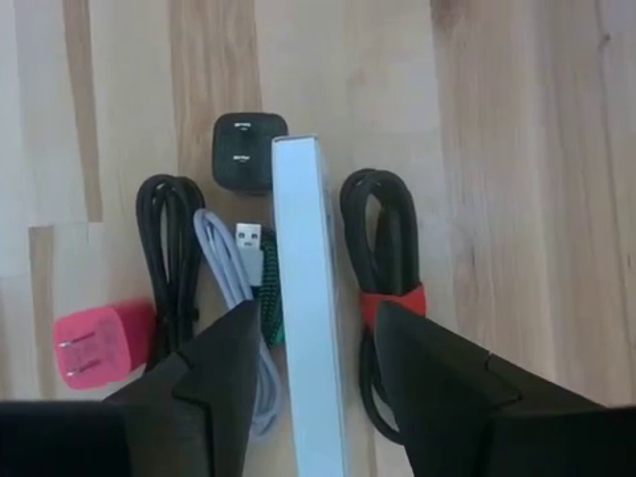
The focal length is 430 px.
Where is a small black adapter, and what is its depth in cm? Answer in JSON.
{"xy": [245, 131], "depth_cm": 18.3}
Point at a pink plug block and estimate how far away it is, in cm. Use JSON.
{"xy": [105, 333], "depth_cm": 19.1}
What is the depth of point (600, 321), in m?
0.203
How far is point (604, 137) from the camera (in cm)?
20.4
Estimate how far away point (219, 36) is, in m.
0.225
